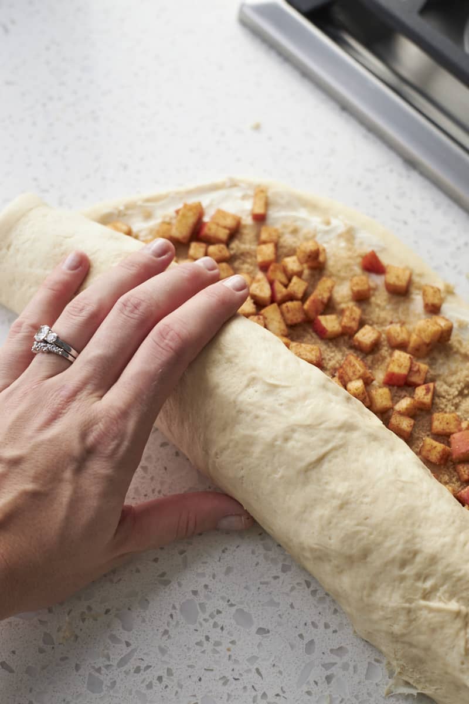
[request] Is the diamond engagement ring farther from the camera than the diced apple piece at <319, 298>, or is it the other way around?
[reply] the diced apple piece
[request] I'm wondering how far the diced apple piece at <319, 298> is from the diamond engagement ring at <52, 344>.
[reply] 136 millimeters
